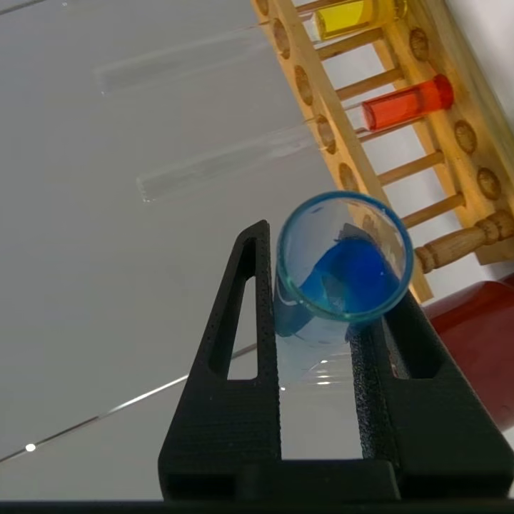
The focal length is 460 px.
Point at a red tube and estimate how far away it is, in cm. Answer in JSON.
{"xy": [423, 98], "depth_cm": 25.4}
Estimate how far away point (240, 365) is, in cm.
42.9
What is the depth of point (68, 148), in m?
0.440
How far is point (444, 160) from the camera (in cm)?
28.8
